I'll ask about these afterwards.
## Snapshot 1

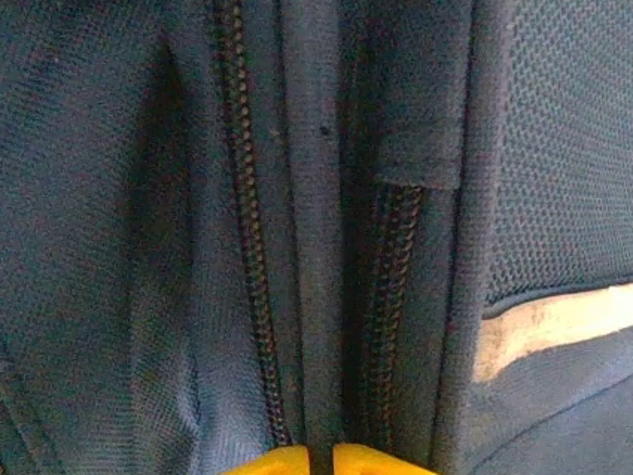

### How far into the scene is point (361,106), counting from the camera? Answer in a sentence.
Point (361,106) sits 9 centimetres from the camera.

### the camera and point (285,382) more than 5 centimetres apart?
yes

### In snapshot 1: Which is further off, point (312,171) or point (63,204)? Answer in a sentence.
In terms of distance to the camera, between point (312,171) and point (63,204) the larger belongs to point (63,204).

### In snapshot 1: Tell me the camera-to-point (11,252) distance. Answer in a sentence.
Looking through the camera, point (11,252) is about 10 centimetres away.

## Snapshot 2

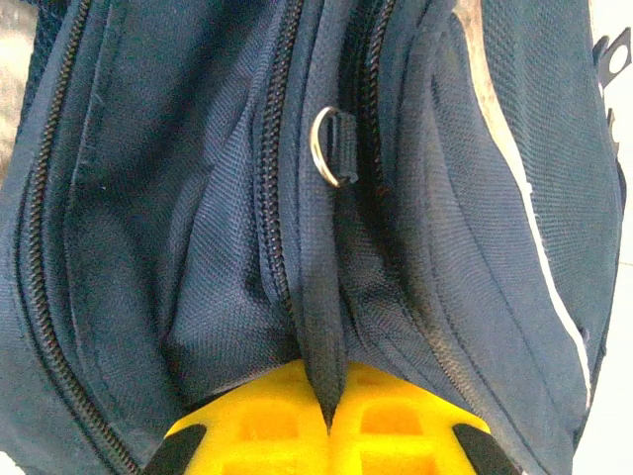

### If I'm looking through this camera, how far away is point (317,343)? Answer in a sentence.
Along the camera's viewing axis, point (317,343) is 8 centimetres out.

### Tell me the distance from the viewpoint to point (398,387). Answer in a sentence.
Measured from the camera, point (398,387) is 7 centimetres away.

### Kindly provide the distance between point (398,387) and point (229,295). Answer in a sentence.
The Euclidean distance from point (398,387) to point (229,295) measures 4 centimetres.

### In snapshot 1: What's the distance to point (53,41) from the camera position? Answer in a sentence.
The distance from the camera to point (53,41) is 10 centimetres.

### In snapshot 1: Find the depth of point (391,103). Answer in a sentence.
The range from the camera to point (391,103) is 8 centimetres.

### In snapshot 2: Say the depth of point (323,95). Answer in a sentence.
The depth of point (323,95) is 7 centimetres.

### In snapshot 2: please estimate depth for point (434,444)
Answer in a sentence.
Point (434,444) is at a depth of 6 centimetres.

